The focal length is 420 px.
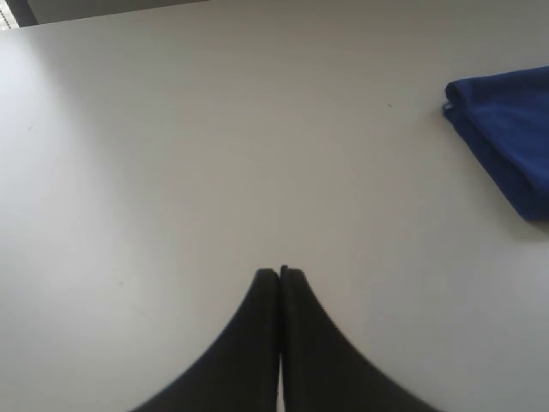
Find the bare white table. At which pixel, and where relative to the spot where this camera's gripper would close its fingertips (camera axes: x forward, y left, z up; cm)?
(171,154), offset (23.9, 8.7, 5.9)

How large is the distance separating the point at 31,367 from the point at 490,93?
0.374 metres

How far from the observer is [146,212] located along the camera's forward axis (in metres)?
0.307

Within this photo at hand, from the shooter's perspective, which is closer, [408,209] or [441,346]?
[441,346]

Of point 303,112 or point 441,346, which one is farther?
point 303,112

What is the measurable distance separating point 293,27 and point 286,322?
1.686 ft

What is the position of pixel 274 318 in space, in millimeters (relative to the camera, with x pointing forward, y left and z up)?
(89, 0, -28)

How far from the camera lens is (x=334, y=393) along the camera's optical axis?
6.3cm

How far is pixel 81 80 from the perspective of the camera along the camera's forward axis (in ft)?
1.581

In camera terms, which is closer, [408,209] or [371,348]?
[371,348]

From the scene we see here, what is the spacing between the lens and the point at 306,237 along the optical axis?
27.7 cm

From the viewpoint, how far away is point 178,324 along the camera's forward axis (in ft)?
0.778

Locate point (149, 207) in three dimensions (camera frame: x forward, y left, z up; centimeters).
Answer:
(31.2, 9.1, -1.5)

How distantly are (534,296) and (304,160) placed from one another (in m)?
0.177

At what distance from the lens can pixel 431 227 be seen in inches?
10.78

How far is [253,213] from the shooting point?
0.297 m

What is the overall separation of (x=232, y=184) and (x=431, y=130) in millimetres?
171

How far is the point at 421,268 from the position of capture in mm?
251
